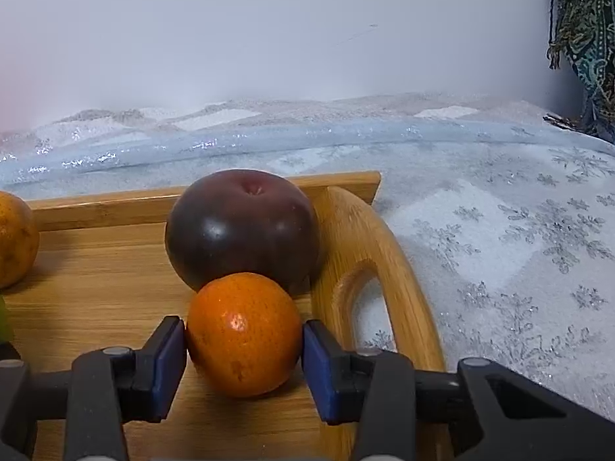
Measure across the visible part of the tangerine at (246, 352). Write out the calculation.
Physical size ≈ 3.6 cm
Opposite edges: (238, 272), (251, 396)
Size in the image = √((251 - 238)² + (396 - 272)²) = 125 px
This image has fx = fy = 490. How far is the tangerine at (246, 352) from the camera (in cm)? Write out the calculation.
Depth = focal length · physical size / size in the image = 490 · 3.6 / 125 = 14.1 cm
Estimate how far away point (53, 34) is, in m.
0.568
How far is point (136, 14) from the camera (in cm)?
55.0
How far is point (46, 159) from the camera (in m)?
0.390
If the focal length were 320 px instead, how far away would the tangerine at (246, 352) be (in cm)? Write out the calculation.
Depth = focal length · physical size / size in the image = 320 · 3.6 / 125 = 9.2 cm
